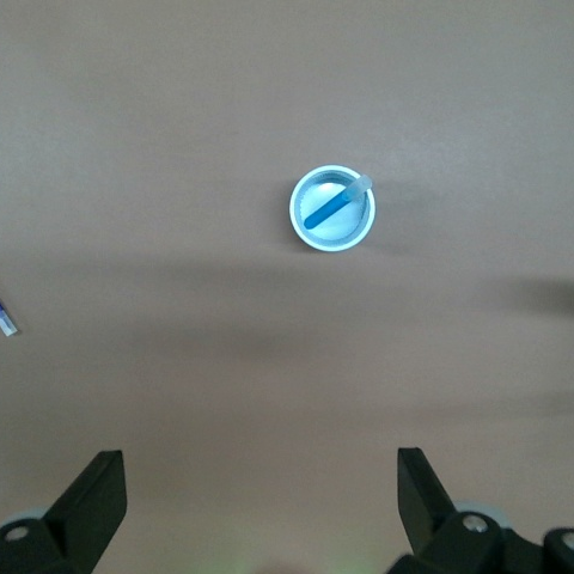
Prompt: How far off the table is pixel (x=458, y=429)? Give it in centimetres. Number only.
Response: 0.0

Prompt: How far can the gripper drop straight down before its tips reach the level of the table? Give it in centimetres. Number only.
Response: 43.9

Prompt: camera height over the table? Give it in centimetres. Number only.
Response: 58.6

